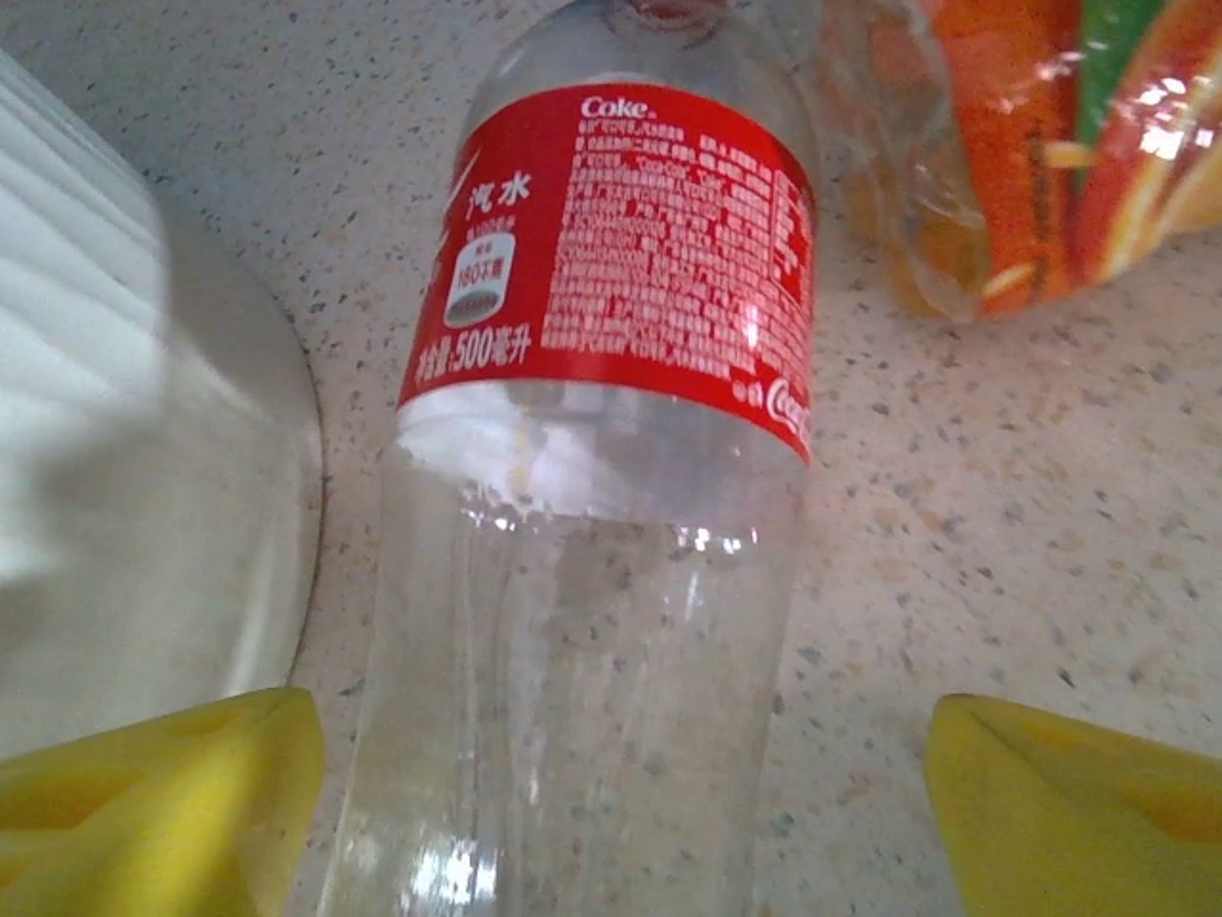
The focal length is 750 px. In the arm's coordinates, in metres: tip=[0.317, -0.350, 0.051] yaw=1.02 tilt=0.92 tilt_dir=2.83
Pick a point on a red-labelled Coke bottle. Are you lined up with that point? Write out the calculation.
Red-labelled Coke bottle: pixel (602, 478)
Where the gripper would land, going straight down: (620, 730)
Offset right in the image ≈ 0.003 m
Offset up in the image ≈ 0.027 m
Image right, in the arm's axes = (cos(yaw), sin(yaw)) = (cos(1.02), sin(1.02)) = (0.523, 0.852)
Image up, in the arm's axes = (-sin(yaw), cos(yaw)) = (-0.852, 0.523)
Move = offset right · image right + offset up · image up = 0.003 · (0.523, 0.852) + 0.027 · (-0.852, 0.523) = (-0.021, 0.017) m
Goal = tip + move = (0.317, -0.350) + (-0.021, 0.017) = (0.296, -0.333) m
Distance to move = √((-0.021)² + 0.017²) = 0.027 m
Lined up (within 0.02 m)? 0.027 ≥ 0.02, so no
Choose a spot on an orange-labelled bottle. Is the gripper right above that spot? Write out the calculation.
Orange-labelled bottle: pixel (1032, 136)
Where the gripper would land, going straight down: (620, 730)
Offset right in the image ≈ 0.056 m
Offset up in the image ≈ 0.065 m
Image right, in the arm's axes = (cos(yaw), sin(yaw)) = (cos(1.02), sin(1.02)) = (0.523, 0.852)
Image up, in the arm's axes = (-sin(yaw), cos(yaw)) = (-0.852, 0.523)
Move = offset right · image right + offset up · image up = 0.056 · (0.523, 0.852) + 0.065 · (-0.852, 0.523) = (-0.026, 0.082) m
Goal = tip + move = (0.317, -0.350) + (-0.026, 0.082) = (0.291, -0.268) m
Distance to move = √((-0.026)² + 0.082²) = 0.086 m
Lined up (within 0.02 m)? 0.086 ≥ 0.02, so no
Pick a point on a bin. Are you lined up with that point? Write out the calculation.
Bin: pixel (117, 478)
Where the gripper would land, going straight down: (620, 730)
Offset right in the image ≈ -0.076 m
Offset up in the image ≈ 0.036 m
Image right, in the arm's axes = (cos(yaw), sin(yaw)) = (cos(1.02), sin(1.02)) = (0.523, 0.852)
Image up, in the arm's axes = (-sin(yaw), cos(yaw)) = (-0.852, 0.523)
Move = offset right · image right + offset up · image up = -0.076 · (0.523, 0.852) + 0.036 · (-0.852, 0.523) = (-0.070, -0.046) m
Goal = tip + move = (0.317, -0.350) + (-0.070, -0.046) = (0.247, -0.396) m
Distance to move = √((-0.070)² + (-0.046)²) = 0.084 m
Lined up (within 0.02 m)? 0.084 ≥ 0.02, so no
